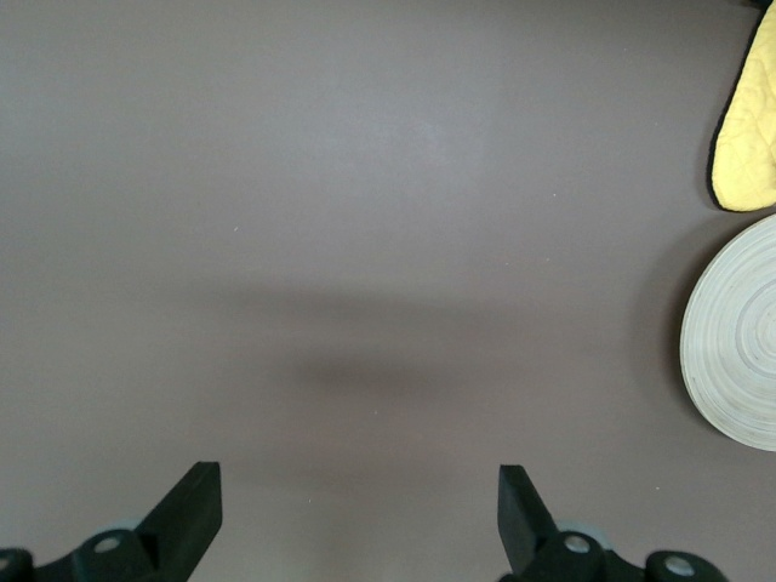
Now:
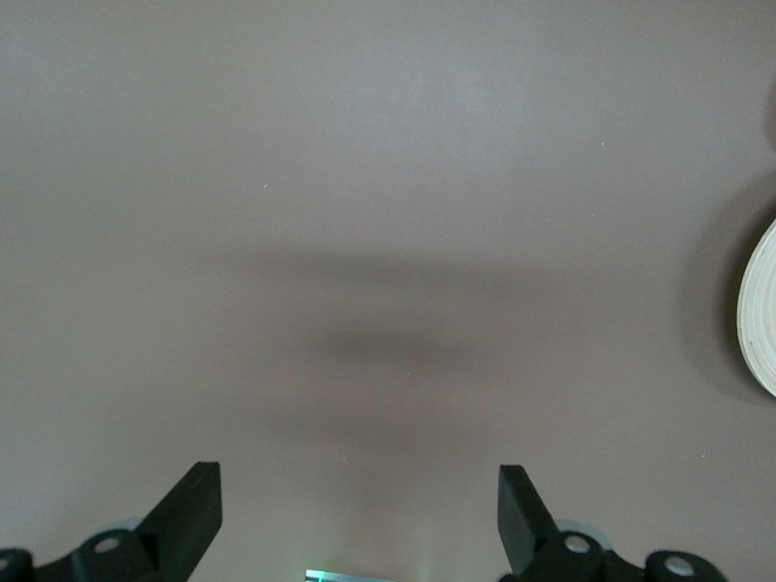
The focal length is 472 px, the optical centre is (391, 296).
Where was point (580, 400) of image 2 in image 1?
[540, 436]
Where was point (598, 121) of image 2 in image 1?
[550, 174]
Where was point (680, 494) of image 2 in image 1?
[637, 525]
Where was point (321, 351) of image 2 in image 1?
[289, 390]
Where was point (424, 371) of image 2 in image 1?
[391, 409]
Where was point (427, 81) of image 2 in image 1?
[393, 134]
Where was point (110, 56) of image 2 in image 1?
[85, 102]
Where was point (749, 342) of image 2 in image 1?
[692, 378]
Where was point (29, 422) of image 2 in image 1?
out of view
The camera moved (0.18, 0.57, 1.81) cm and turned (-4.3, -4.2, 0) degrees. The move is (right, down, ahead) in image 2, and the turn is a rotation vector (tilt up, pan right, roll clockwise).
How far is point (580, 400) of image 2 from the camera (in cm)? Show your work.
In image 1: (540, 436)
Lens distortion: small
With the camera's turn undone = (540, 436) rotated by (4.3, 4.2, 0) degrees = (576, 401)
Shift in x = 576 - 580 = -4 px, too small to triangulate
Estimated depth ≈ 57.5 cm
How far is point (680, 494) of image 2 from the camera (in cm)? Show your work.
In image 1: (637, 525)
Lens distortion: small
With the camera's turn undone = (637, 525) rotated by (4.3, 4.2, 0) degrees = (674, 491)
Shift in x = 674 - 680 = -6 px, too small to triangulate
Estimated depth ≈ 60.3 cm
